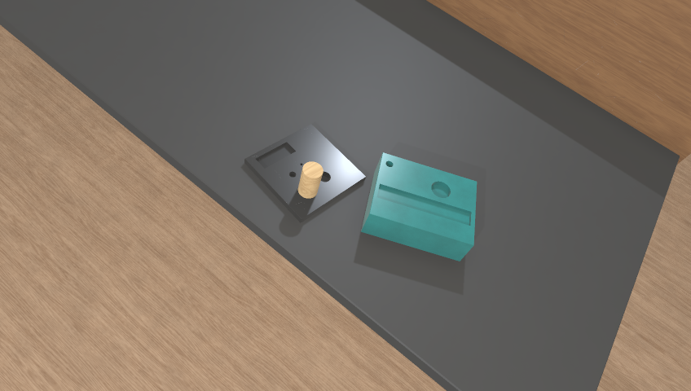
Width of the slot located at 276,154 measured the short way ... 3 centimetres
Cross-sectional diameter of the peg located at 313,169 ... 3 centimetres
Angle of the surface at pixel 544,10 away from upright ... 0 deg
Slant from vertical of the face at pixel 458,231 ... 90 deg
